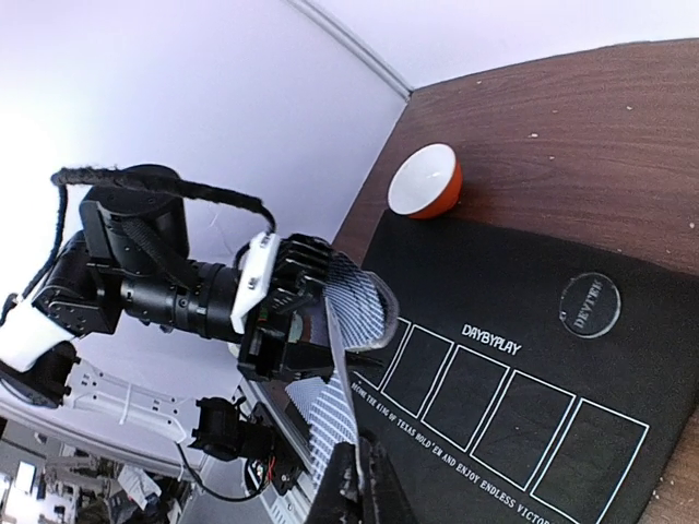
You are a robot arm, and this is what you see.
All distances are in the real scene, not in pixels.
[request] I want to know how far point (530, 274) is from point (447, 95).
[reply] about 44 cm
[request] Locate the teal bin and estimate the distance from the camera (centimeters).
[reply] can't see any teal bin
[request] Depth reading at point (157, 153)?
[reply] about 58 cm
